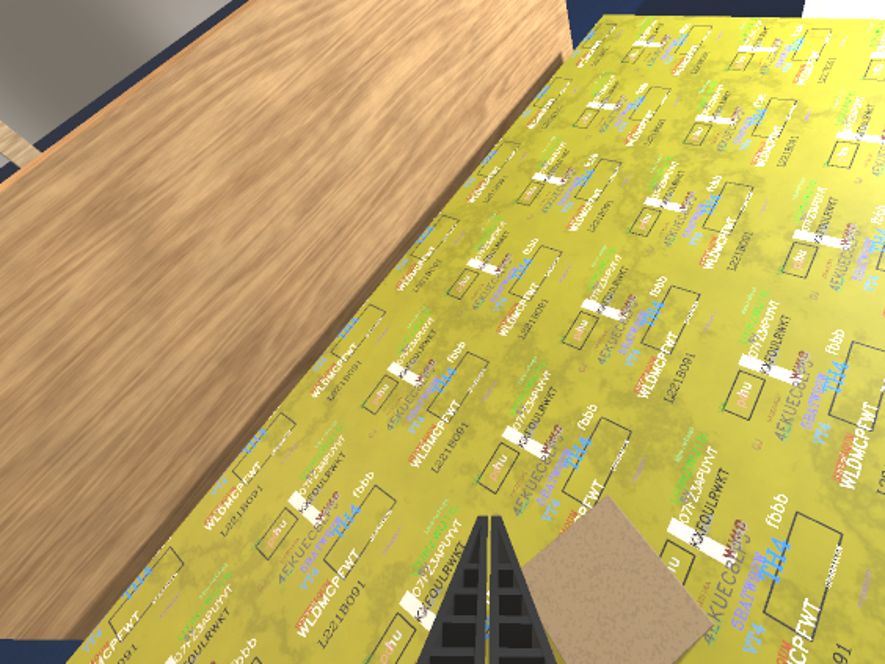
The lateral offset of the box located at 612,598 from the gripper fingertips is 87 millimetres to the right.
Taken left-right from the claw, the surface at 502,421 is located 10 millimetres to the right.
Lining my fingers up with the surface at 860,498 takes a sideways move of 287 millimetres to the right.
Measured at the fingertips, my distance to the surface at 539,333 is 416 millimetres.
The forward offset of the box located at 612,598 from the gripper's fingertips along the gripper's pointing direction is 187 millimetres.
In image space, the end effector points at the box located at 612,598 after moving down.
